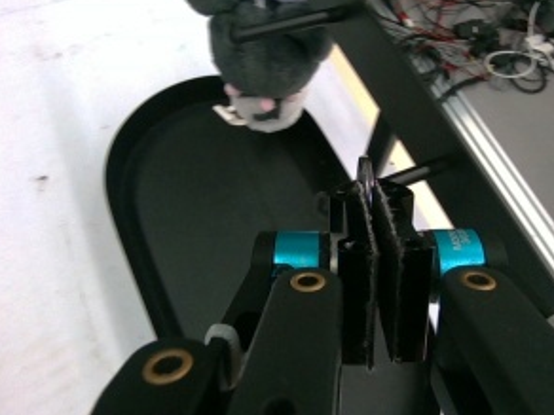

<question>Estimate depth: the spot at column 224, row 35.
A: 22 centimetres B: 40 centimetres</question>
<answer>A</answer>
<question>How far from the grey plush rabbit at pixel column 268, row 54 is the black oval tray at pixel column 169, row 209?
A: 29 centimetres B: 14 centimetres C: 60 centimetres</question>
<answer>B</answer>
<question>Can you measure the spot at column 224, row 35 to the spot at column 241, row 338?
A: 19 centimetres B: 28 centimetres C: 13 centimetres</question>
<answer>A</answer>
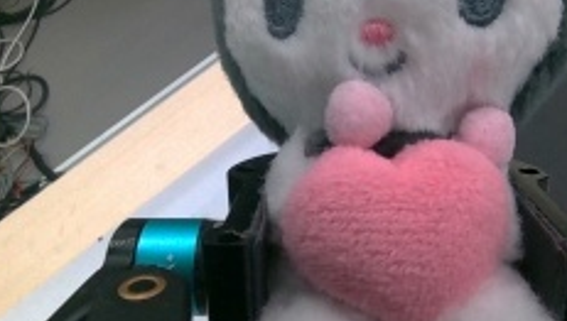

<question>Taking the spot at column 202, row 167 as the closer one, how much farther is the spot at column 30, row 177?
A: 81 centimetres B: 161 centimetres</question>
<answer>A</answer>
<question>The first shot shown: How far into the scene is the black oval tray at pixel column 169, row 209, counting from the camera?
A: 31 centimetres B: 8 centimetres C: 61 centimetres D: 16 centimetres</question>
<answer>A</answer>
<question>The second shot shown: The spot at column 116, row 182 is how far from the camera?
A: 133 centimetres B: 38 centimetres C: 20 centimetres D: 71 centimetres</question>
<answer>B</answer>
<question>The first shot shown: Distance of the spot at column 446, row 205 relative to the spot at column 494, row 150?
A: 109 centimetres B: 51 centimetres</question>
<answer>A</answer>
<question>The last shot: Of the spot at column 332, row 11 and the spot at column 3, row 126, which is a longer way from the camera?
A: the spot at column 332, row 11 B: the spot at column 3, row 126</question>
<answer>B</answer>
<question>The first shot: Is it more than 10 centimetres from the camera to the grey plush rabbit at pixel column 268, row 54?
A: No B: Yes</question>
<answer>B</answer>
